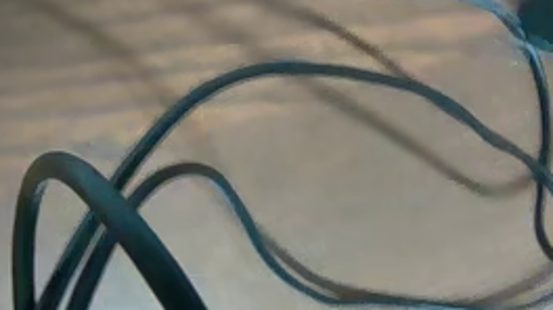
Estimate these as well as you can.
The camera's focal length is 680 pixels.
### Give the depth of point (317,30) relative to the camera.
34.5 centimeters

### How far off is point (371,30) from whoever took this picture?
35.6 centimeters

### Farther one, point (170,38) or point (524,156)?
point (524,156)

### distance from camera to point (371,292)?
33.4 centimeters

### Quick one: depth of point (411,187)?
35.0 centimeters

